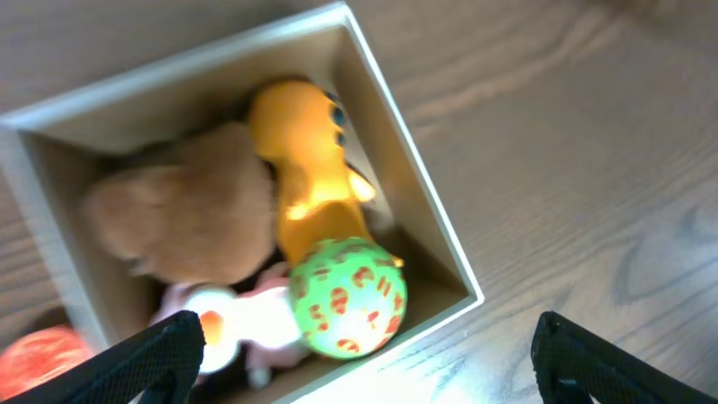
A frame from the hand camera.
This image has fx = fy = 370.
Tell me how much more distant the point at (627, 176) is than the point at (570, 388). In millimetres, please. Answer: 262 mm
Estimate depth: the point at (101, 330). In millimetres, please. Answer: 172 mm
The point at (589, 260) — depth, in millimetres? Answer: 329 mm
From where this photo was taken, how far away is the point at (645, 312), in millimetres? Answer: 334 mm
the depth at the point at (491, 150), in millimetres? Answer: 322 mm
how far the point at (589, 260) from the point at (491, 150)
In millimetres, please. Answer: 135 mm
